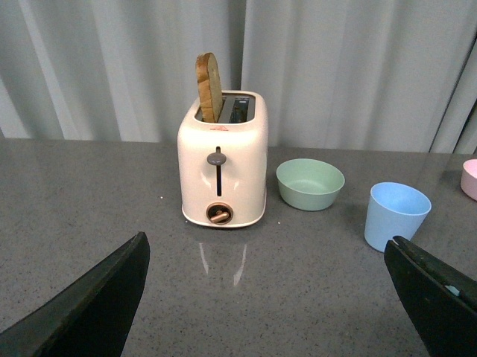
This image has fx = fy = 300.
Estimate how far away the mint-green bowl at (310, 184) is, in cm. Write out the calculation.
True size ≈ 11.4 cm
Edges: (279, 184), (343, 184)
Size in the image = 343 − 279 = 64 px
Depth = focal length × true size ÷ size in the image = 300 × 11.4 ÷ 64 = 53.4 cm
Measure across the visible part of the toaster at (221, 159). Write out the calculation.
True size ≈ 12.2 cm
Edges: (178, 159), (266, 159)
Size in the image = 266 − 178 = 88 px
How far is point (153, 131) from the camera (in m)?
0.738
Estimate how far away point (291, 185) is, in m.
0.568
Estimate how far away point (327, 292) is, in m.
0.371
